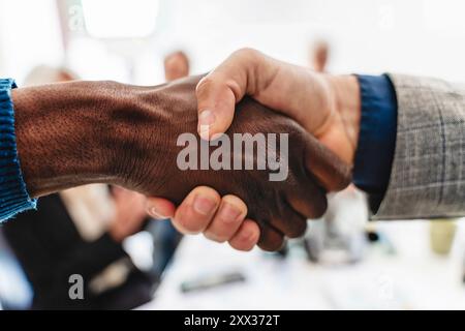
The longest visible dimension of the navy blue shirt cuff @ x=375, y=138 is 90 mm.
Relative to the camera, the navy blue shirt cuff @ x=375, y=138 sits at a depth of 394 mm.
